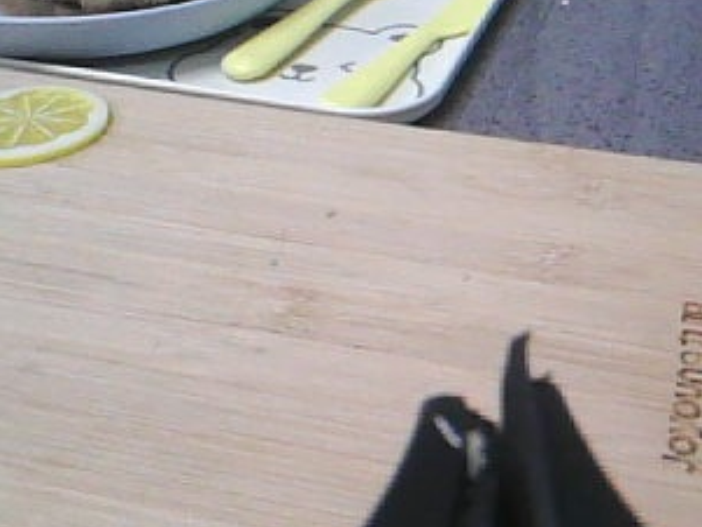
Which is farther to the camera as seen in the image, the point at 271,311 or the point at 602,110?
the point at 602,110

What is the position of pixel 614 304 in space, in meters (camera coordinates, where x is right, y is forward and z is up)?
(0.081, 0.349, -0.013)

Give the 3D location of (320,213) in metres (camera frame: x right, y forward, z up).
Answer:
(-0.010, 0.397, 0.017)

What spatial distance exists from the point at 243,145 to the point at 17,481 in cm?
16.9

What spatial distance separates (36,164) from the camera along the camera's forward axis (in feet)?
1.41

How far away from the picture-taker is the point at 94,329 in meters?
0.35

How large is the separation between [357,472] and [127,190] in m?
0.16

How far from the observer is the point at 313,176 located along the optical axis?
41.6 centimetres

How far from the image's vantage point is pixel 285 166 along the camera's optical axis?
16.66 inches

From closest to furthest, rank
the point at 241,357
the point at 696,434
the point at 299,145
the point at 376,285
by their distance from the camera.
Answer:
1. the point at 696,434
2. the point at 241,357
3. the point at 376,285
4. the point at 299,145

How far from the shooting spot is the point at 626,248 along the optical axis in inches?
14.63

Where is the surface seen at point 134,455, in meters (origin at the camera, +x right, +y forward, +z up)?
(-0.055, 0.311, -0.049)

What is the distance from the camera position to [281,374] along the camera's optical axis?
1.091ft

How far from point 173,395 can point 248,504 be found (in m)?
0.05

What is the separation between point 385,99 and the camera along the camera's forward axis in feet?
1.59

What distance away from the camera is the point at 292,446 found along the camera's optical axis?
310 millimetres

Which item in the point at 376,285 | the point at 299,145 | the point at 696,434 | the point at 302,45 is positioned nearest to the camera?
the point at 696,434

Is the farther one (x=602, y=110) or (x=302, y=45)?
(x=302, y=45)

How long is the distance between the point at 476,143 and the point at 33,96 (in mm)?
177

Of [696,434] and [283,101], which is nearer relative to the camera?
[696,434]

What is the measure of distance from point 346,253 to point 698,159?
16.0 cm

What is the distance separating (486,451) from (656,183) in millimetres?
321

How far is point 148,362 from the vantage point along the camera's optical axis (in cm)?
33.9
